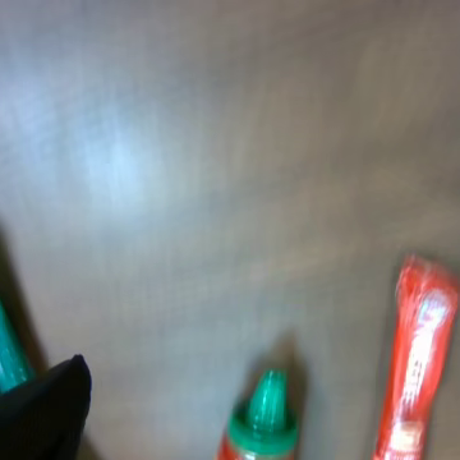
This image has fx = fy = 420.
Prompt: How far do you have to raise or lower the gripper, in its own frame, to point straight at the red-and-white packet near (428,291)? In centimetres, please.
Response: Down: 4.5 centimetres.

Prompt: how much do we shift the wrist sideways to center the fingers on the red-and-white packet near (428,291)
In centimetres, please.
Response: Right: 7.0 centimetres.

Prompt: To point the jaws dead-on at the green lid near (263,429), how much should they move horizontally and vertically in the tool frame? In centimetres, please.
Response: Left: 1.6 centimetres / down: 14.2 centimetres.

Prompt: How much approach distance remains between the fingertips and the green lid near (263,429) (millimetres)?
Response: 104 millimetres.

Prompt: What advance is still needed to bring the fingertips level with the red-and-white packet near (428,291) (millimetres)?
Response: 106 millimetres.

